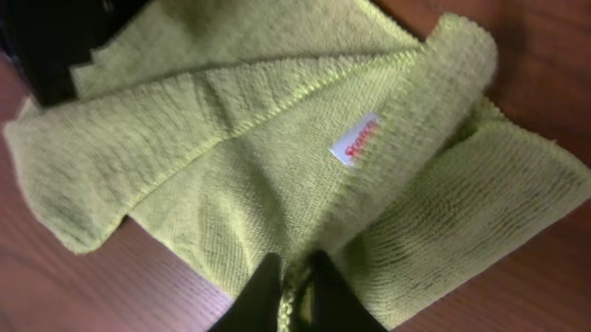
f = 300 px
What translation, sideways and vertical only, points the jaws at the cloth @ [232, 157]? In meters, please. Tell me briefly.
Approximately 0.031 m to the left and 0.011 m up.
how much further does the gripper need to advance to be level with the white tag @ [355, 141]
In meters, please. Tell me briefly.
It's 0.052 m.
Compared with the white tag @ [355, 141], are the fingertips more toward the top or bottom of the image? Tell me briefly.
The fingertips are closer to the bottom edge than the white tag @ [355, 141].
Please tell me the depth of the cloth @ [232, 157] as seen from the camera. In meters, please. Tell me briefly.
Maybe 0.153 m.
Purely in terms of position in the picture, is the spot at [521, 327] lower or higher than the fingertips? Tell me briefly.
The spot at [521, 327] is lower in the picture.
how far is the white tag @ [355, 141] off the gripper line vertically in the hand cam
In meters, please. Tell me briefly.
Offset is 0.026 m up.
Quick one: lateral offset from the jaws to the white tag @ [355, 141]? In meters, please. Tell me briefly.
Probably 0.027 m to the right.
